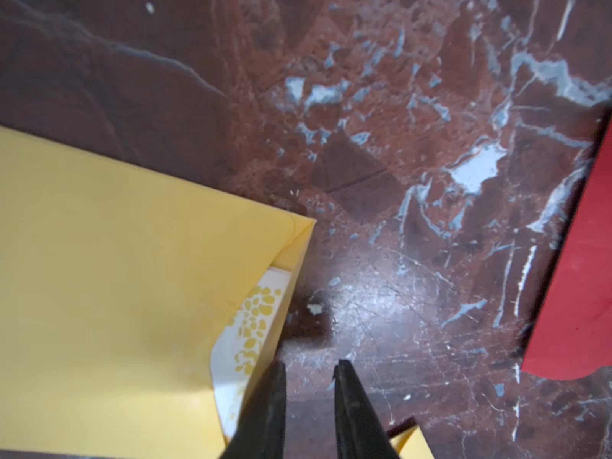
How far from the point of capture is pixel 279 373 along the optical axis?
87 mm

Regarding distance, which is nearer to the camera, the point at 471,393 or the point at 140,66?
the point at 140,66

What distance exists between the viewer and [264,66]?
77 millimetres

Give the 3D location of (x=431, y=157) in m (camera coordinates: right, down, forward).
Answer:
(0.045, -0.024, 0.091)

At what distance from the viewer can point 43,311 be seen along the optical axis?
0.277 ft

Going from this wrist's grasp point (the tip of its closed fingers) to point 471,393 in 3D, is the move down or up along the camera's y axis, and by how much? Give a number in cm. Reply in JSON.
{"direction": "down", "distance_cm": 2.6}

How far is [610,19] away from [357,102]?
0.092 meters

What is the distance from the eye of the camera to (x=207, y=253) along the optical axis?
86 mm

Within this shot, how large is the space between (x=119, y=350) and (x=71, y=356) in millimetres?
15

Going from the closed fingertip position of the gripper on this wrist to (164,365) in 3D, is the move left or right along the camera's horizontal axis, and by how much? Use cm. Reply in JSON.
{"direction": "left", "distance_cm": 5.3}

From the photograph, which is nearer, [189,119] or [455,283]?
[189,119]

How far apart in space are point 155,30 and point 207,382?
0.108m

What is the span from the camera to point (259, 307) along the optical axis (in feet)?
0.297

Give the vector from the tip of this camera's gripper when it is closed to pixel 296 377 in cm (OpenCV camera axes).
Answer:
(-0.6, 0.8, 1.3)

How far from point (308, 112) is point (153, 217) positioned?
0.189 ft

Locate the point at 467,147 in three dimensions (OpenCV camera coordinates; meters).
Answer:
(0.058, -0.028, 0.091)

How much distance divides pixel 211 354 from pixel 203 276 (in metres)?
0.029

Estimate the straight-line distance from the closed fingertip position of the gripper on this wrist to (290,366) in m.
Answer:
0.014

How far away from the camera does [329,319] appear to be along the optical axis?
0.338 ft

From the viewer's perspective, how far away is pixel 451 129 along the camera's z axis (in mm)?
89

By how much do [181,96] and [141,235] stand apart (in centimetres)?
4.2

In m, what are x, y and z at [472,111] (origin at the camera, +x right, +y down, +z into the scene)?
(0.058, -0.038, 0.088)

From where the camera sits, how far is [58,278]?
0.082 metres

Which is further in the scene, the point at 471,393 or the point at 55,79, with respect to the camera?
the point at 471,393

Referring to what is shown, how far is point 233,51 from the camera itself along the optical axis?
75 mm

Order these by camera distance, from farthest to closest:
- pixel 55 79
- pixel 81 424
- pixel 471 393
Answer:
pixel 471 393 → pixel 81 424 → pixel 55 79

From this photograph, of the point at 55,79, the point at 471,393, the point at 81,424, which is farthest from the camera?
the point at 471,393
